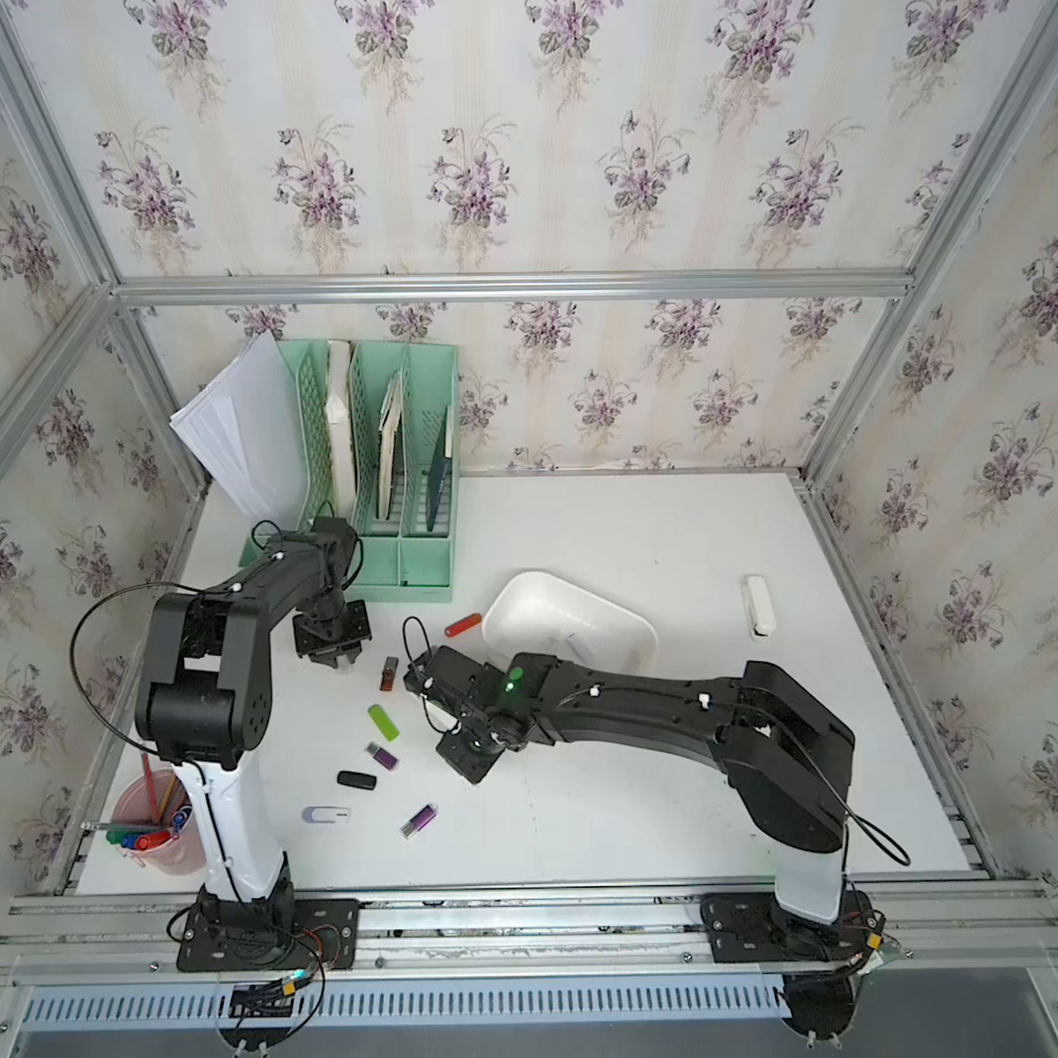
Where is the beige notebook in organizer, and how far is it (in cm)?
(386, 455), 103.3 cm
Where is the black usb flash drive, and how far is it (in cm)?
(367, 782), 86.2 cm
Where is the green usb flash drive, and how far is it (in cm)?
(385, 725), 91.2 cm
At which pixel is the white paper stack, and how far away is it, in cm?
(264, 458), 99.2 cm
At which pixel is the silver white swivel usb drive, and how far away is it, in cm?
(326, 815), 82.6 cm
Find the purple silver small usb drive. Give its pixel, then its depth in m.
(383, 756), 0.885 m
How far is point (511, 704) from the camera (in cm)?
60.8
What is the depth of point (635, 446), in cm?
125.1
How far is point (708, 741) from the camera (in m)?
0.486
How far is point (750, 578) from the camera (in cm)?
104.4
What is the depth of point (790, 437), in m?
1.241
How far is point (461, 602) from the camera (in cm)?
105.7
